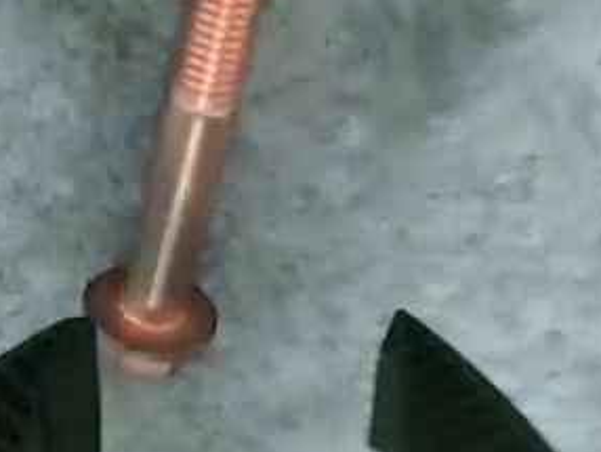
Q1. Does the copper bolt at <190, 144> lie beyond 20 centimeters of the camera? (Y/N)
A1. N

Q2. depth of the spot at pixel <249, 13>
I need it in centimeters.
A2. 11.8

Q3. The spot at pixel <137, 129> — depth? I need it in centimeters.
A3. 13.4

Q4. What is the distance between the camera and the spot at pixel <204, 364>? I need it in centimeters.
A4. 16.6

